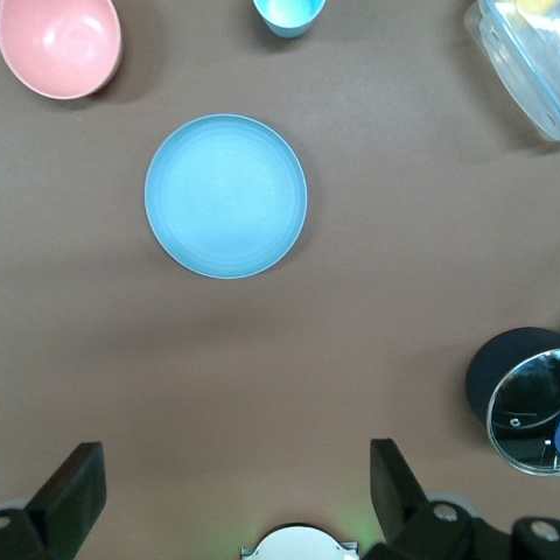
Q: Is the blue plate located at [225, 193] less broad than 6 inches?
A: No
Q: Would a person carrying the blue plate located at [225, 193] over to the pink plate located at [60, 46] have to move it toward the right or the left side of the photo?
A: Left
Q: Tell me whether the blue plate located at [225, 193] needs to go down or up in the image to reach the pink plate located at [60, 46].
A: Up
